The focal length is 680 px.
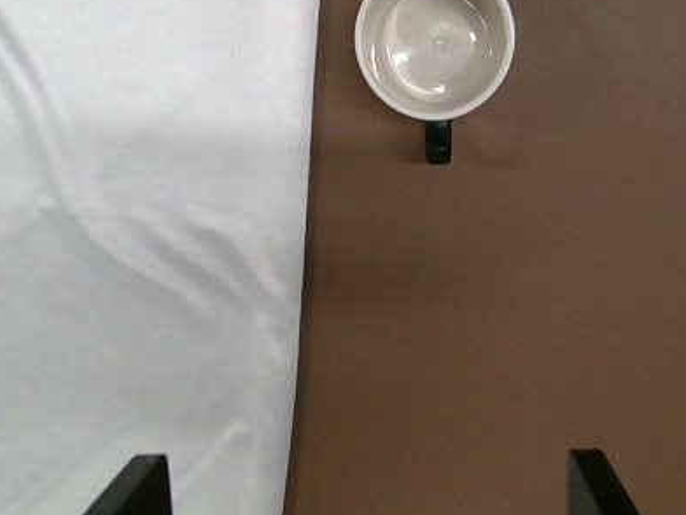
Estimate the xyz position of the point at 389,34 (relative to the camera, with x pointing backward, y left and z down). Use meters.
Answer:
(-0.468, -0.033, -0.157)

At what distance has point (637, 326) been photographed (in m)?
0.497

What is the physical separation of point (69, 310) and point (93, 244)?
0.062 metres

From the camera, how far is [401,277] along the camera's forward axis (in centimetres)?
52.1

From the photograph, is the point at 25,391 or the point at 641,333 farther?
the point at 25,391

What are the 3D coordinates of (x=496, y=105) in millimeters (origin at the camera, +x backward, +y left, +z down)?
(-476, -111, -109)

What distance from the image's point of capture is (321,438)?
0.570m

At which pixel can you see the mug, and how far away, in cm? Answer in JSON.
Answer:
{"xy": [433, 37], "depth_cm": 46.7}

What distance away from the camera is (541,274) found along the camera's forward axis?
50.1 cm

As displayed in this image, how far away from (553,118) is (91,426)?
454 millimetres

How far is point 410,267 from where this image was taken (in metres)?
0.518

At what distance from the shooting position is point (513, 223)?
19.48 inches

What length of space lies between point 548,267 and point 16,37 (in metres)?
0.435

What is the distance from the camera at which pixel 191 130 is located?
519 millimetres

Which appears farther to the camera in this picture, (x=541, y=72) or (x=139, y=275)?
(x=139, y=275)

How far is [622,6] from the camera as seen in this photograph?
1.447ft

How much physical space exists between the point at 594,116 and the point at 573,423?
0.240m

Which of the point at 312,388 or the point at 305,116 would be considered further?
the point at 312,388
